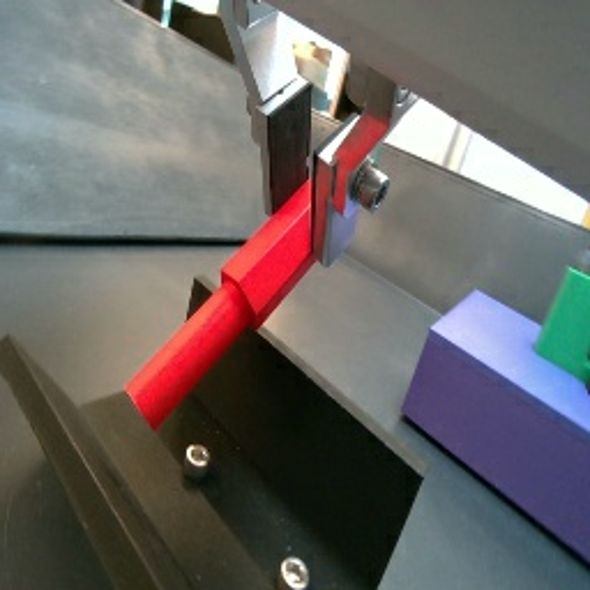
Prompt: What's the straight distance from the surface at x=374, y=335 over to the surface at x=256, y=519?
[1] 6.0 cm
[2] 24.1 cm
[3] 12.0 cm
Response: 2

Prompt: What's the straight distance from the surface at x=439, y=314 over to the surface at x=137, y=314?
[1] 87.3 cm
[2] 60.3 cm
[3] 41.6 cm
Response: 3

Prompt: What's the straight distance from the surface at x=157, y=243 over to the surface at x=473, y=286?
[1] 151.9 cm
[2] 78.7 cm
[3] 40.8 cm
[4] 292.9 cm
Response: 3

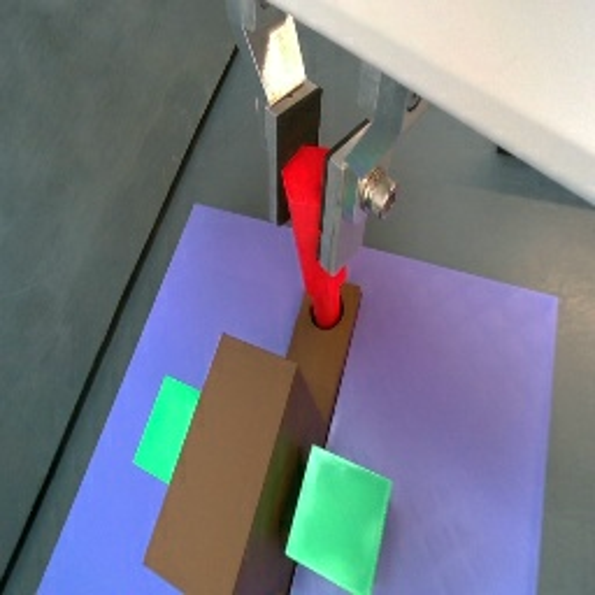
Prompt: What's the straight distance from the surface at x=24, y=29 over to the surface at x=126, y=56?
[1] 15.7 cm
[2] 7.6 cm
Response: 2

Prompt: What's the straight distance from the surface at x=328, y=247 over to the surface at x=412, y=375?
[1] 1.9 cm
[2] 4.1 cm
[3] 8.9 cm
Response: 3

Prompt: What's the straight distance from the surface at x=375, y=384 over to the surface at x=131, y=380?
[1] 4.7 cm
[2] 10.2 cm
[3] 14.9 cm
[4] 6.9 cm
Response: 3

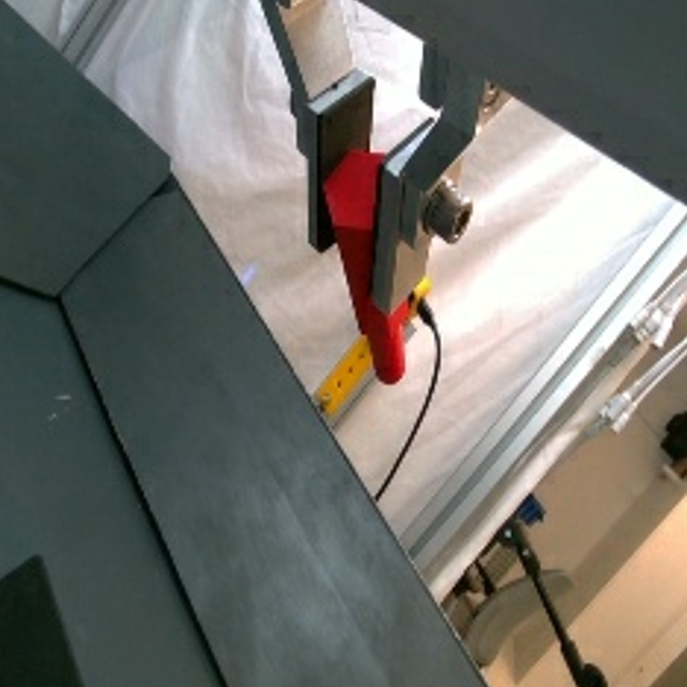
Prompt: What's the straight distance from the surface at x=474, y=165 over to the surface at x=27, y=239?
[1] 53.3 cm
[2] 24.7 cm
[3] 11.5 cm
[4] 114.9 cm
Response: 1

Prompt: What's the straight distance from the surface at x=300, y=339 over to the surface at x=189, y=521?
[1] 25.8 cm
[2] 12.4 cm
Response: 1

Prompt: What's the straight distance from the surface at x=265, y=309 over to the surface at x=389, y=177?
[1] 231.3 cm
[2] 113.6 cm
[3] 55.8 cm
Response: 3

